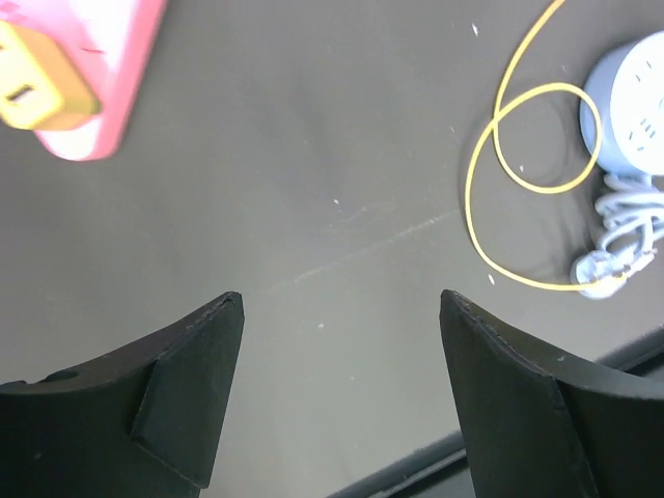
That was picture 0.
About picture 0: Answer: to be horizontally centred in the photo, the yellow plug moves right.
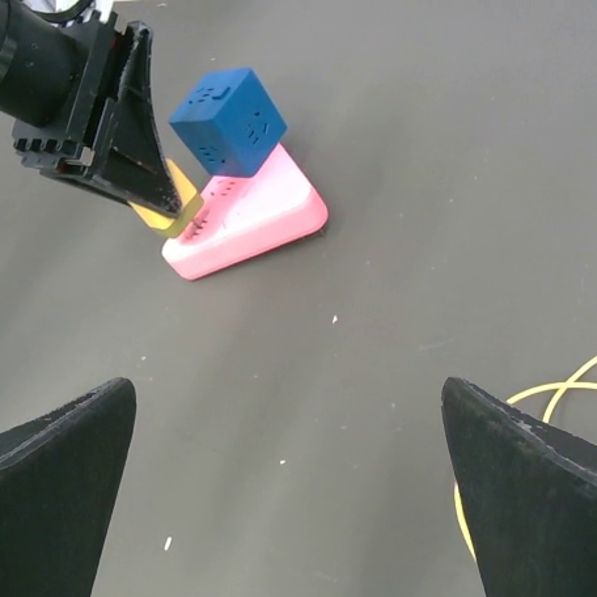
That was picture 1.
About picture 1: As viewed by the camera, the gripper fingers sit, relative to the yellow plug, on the right.
